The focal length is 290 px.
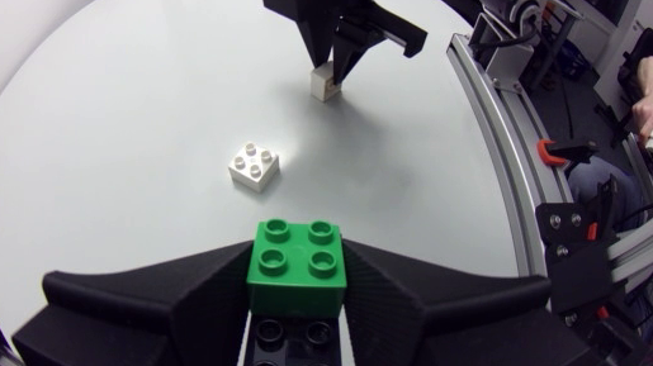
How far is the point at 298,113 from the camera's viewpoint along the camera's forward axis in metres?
0.29

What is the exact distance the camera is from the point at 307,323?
3.69 inches

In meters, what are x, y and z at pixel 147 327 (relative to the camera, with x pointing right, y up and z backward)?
(-0.028, -0.024, -0.036)

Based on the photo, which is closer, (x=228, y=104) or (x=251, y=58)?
(x=228, y=104)

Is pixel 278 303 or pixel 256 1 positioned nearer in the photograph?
pixel 278 303

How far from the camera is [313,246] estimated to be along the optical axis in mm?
102

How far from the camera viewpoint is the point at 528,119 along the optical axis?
10.70 inches

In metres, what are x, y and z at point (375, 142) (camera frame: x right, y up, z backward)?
(0.049, 0.039, -0.278)

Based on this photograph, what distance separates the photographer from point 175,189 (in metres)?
0.23

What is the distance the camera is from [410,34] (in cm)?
19.3

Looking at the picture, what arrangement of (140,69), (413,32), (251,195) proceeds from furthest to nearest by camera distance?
(140,69), (251,195), (413,32)

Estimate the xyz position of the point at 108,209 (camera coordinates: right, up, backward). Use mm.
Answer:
(-202, -28, -212)

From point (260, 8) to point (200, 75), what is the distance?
0.618 ft

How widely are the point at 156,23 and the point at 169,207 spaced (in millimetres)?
361

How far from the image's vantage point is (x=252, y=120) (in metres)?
0.28

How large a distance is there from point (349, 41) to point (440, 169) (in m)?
0.15

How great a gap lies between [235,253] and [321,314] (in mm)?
39

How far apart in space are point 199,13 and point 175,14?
0.05m

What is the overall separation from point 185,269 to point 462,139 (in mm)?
306

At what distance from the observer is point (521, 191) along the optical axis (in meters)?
0.23

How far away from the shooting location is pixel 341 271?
9.3 cm

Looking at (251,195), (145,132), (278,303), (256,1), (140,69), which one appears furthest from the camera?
(256,1)
